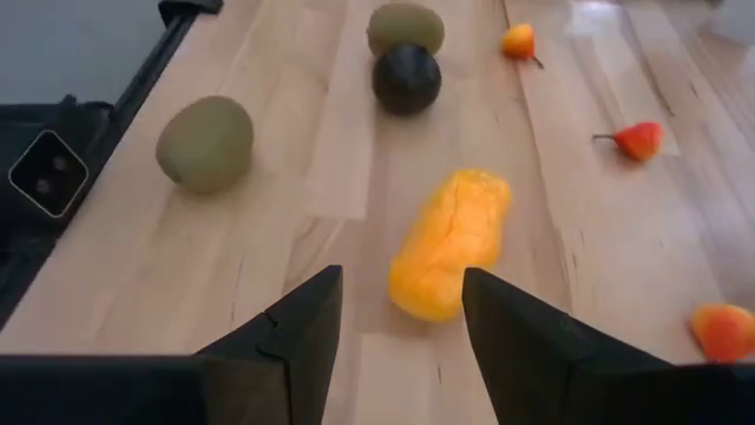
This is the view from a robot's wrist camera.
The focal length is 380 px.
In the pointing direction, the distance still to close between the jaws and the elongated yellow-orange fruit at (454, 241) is 0.092 m.
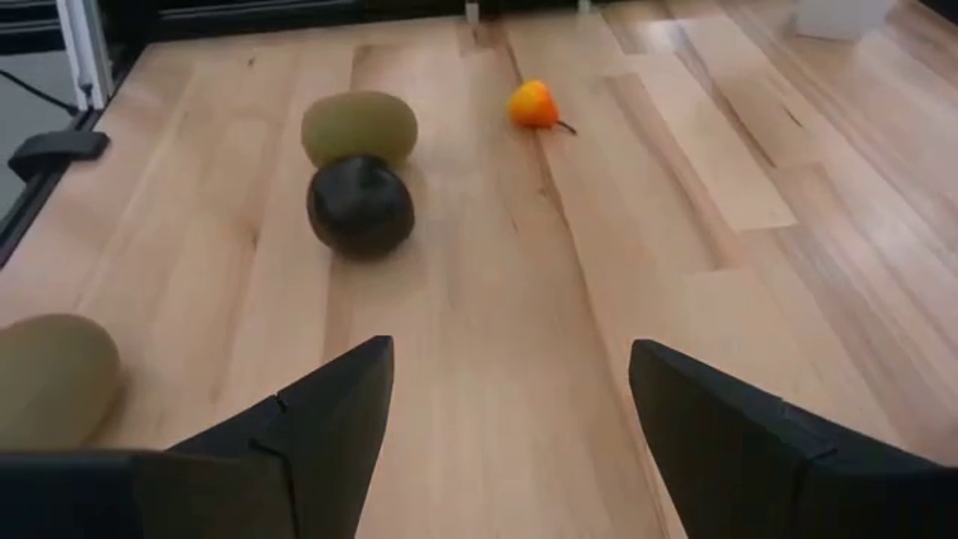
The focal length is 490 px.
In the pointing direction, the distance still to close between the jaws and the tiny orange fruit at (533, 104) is 0.256 m.
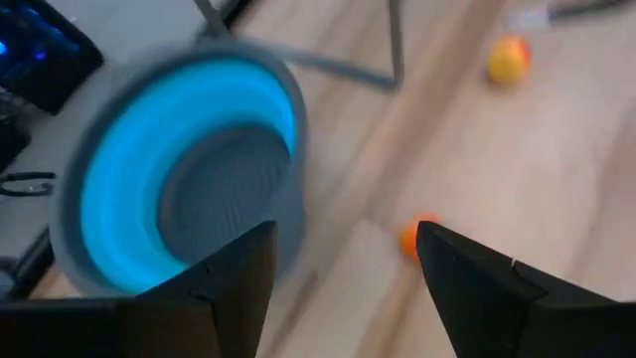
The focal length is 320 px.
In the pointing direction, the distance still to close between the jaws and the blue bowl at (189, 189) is 0.183 m.
